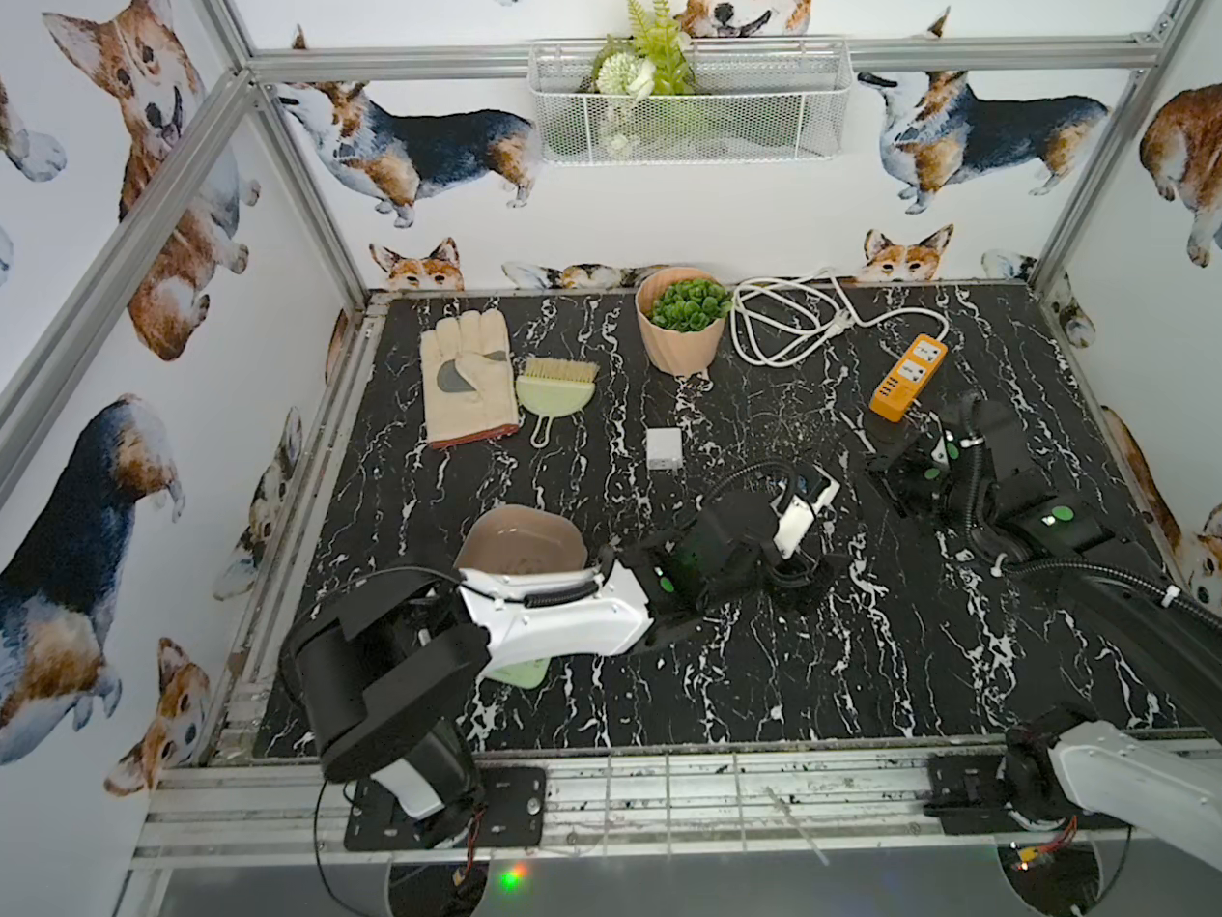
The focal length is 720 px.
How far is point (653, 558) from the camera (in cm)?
65.9
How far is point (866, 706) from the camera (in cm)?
81.9
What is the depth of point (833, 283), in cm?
118.4
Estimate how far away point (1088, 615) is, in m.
0.547
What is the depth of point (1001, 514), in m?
0.618
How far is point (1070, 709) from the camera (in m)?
0.686
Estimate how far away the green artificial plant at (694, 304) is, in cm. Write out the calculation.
Endpoints: (656, 304), (731, 304)
Physical span ≈ 11.1 cm
Apparent span = 731 - 656 = 75 px
Distance = focal length · physical span / apparent span = 720 · 11.1 / 75 = 106.6 cm
